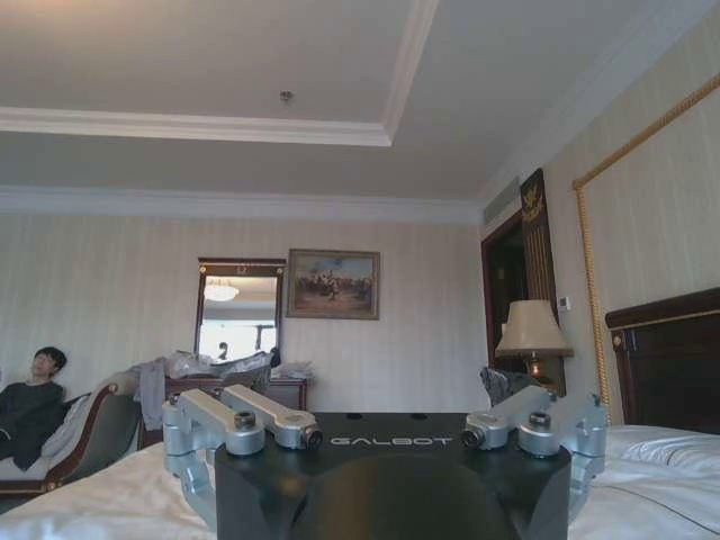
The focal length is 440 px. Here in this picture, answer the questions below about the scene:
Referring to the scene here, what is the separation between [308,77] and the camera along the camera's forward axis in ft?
8.586

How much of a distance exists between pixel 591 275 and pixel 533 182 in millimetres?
918

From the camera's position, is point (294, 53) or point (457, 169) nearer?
point (294, 53)

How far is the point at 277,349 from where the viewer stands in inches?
144.28

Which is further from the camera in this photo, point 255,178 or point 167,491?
point 255,178

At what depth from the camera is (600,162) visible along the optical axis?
2.338 metres

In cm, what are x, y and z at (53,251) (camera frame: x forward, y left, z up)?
(372.5, 256.9, 18.7)

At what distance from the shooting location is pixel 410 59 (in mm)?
2387

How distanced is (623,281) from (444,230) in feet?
6.798

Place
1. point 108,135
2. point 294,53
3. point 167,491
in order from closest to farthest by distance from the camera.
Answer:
point 167,491 → point 294,53 → point 108,135

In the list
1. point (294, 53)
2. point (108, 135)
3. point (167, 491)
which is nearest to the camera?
point (167, 491)

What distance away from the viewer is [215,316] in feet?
12.137

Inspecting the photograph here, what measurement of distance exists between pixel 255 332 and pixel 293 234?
927 millimetres

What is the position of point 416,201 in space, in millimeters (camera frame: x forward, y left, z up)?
(4141, -587, 671)

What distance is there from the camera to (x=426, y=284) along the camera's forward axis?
397.0 cm

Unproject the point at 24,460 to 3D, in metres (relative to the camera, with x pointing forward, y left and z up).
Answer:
(2.709, 2.050, -1.165)

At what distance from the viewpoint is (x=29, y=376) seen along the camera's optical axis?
347.5cm

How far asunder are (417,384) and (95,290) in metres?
2.843

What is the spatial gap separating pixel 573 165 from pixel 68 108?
10.660 ft

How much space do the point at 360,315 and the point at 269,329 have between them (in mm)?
787

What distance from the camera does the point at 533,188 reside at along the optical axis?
3050mm

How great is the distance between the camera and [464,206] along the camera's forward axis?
4.175 metres
